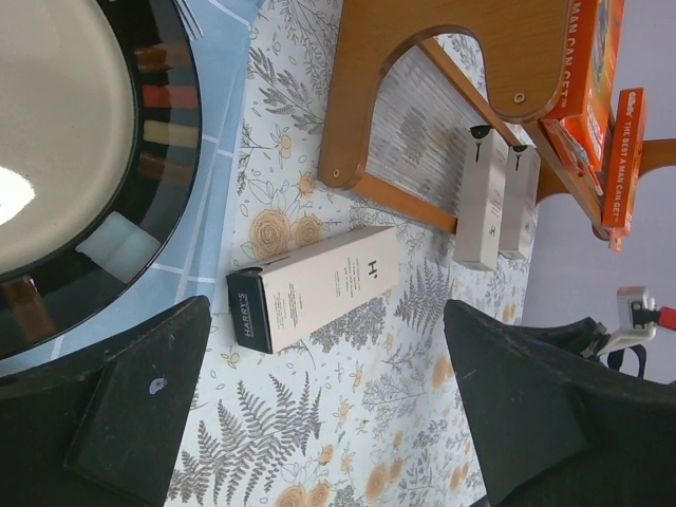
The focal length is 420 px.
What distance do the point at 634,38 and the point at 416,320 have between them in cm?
73.6

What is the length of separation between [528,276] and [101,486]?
3.001 ft

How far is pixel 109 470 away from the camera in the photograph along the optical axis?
0.083 meters

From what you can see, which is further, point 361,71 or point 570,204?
point 570,204

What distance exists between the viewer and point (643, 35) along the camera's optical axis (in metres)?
0.772

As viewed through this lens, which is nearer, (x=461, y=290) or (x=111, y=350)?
(x=111, y=350)

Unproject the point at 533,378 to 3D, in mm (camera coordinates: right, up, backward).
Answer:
(42, -25, -85)

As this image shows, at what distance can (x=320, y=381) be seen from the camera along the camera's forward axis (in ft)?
1.218

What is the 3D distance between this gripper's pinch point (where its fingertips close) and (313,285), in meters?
0.151

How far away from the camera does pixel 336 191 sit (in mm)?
364

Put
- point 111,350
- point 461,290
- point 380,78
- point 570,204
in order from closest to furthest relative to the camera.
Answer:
point 111,350, point 380,78, point 461,290, point 570,204

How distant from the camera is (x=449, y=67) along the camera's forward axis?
1.507ft

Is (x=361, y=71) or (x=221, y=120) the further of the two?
(x=361, y=71)

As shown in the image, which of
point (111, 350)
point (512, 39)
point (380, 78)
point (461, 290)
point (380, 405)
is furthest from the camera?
point (461, 290)

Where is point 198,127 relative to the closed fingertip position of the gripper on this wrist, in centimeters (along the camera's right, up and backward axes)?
(-7.0, 8.8, -7.3)

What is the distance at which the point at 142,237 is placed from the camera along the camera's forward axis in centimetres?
20.9

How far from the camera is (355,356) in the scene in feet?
1.344

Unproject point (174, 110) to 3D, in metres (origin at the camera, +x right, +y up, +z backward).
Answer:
(-0.081, 0.077, -0.216)

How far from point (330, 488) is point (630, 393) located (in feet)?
1.284

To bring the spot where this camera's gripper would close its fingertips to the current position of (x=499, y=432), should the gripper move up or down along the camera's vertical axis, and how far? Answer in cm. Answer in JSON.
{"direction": "down", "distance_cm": 2.6}

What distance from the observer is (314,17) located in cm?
32.3

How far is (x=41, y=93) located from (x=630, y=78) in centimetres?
93.4

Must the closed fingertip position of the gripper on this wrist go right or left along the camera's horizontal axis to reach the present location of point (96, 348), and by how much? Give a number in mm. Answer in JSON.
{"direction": "left", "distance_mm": 53}

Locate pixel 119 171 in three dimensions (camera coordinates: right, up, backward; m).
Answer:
(-0.105, 0.043, -0.206)

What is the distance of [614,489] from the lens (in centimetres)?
6.5

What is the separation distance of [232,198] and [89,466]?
220 millimetres

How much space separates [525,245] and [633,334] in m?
0.246
